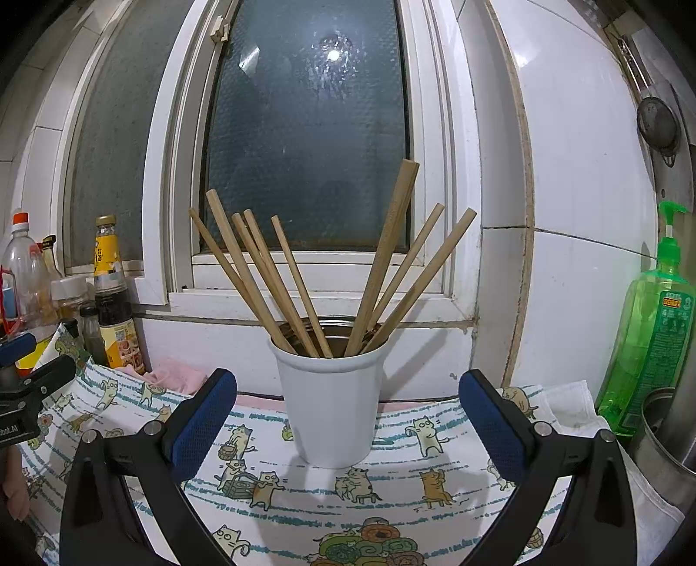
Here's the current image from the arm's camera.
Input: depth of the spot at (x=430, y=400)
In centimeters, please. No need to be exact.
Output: 30
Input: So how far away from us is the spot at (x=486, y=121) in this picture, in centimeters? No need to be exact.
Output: 22
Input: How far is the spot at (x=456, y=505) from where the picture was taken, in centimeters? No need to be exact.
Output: 15
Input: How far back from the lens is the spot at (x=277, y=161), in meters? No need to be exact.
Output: 0.35
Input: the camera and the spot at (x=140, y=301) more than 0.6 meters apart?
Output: no
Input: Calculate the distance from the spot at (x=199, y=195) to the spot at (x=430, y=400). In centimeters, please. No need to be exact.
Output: 45
